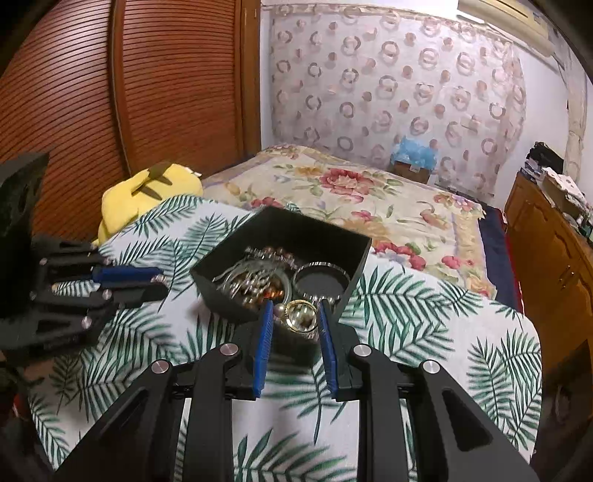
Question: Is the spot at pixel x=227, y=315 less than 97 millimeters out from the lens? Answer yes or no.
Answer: no

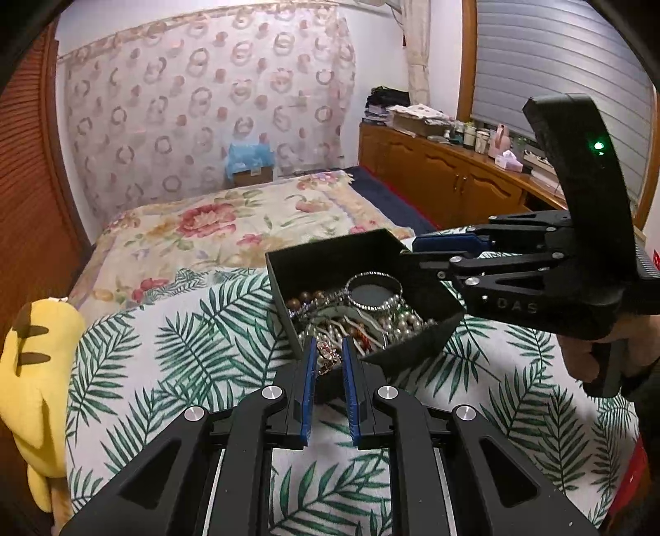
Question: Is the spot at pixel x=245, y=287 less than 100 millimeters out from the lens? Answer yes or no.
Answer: no

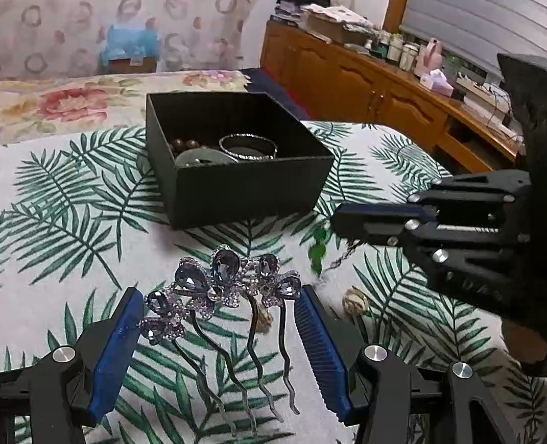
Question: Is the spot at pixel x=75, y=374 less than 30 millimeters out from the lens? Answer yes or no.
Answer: no

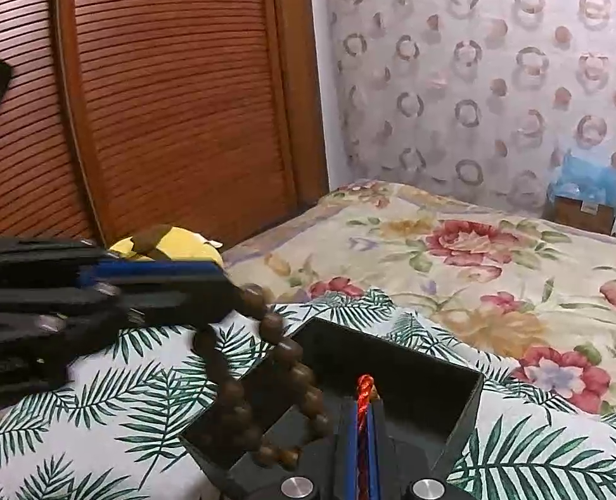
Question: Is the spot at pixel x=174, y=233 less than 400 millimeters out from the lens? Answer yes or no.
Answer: no

